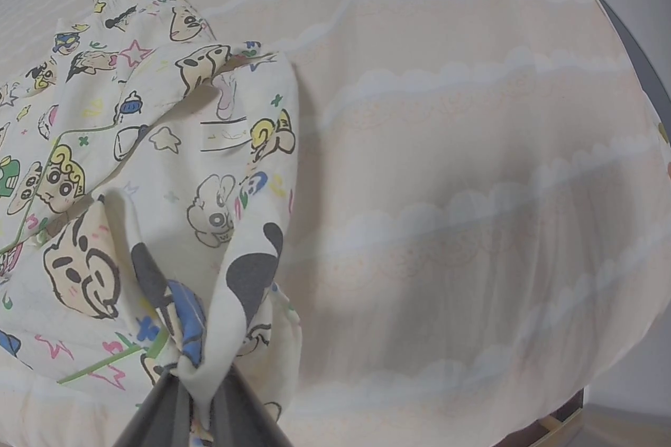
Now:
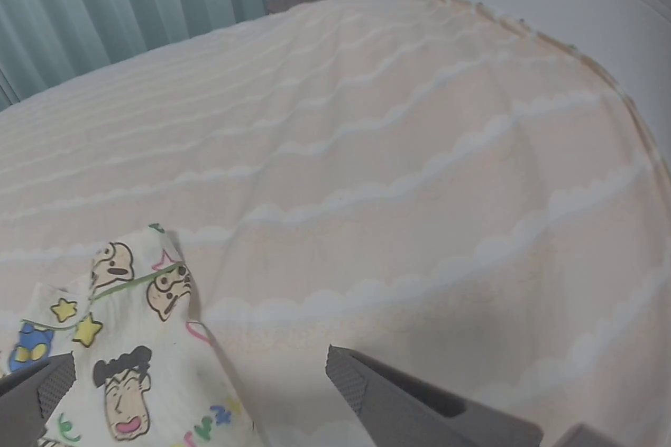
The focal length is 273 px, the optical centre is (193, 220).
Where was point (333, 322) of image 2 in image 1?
out of view
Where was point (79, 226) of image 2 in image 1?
[77, 5]
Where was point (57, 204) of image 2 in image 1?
[57, 8]
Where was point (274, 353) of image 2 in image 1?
out of view
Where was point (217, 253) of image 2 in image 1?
out of view
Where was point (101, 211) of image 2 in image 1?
out of view
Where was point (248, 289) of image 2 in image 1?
out of view
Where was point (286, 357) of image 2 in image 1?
out of view
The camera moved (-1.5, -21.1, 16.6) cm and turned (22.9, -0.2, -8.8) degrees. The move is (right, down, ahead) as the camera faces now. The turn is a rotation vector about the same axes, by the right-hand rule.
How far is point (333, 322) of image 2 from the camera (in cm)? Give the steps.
Same point in image 1: out of view, so can't triangulate
Depth ≈ 14.5 cm
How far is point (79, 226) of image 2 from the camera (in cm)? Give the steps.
Same point in image 1: (77, 5)
Lens distortion: too large to triangulate
Depth ≈ 28.8 cm
